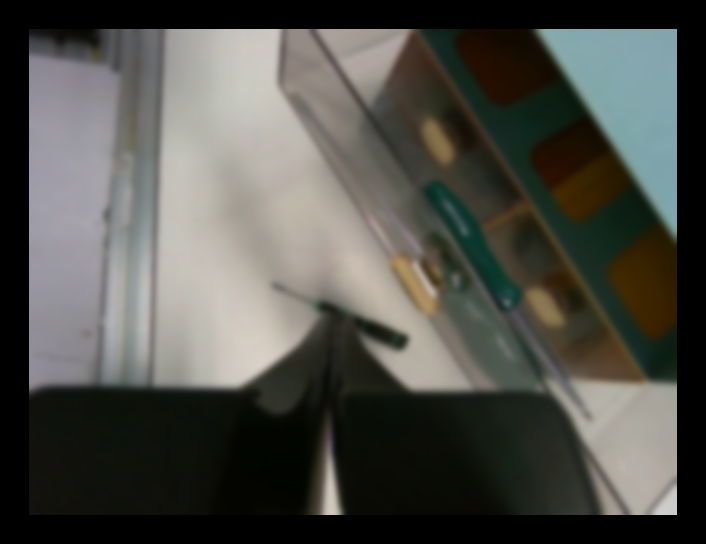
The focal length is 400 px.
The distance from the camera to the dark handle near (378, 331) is 39.9 centimetres.
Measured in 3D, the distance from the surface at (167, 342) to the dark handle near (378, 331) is 19.9 centimetres.
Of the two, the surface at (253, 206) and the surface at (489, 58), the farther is the surface at (253, 206).
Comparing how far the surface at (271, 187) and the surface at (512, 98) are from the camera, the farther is the surface at (271, 187).
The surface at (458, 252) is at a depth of 22.0 centimetres.
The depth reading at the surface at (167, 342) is 35.7 centimetres.
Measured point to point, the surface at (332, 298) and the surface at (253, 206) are 12.3 centimetres apart.
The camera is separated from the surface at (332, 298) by 40.6 centimetres.
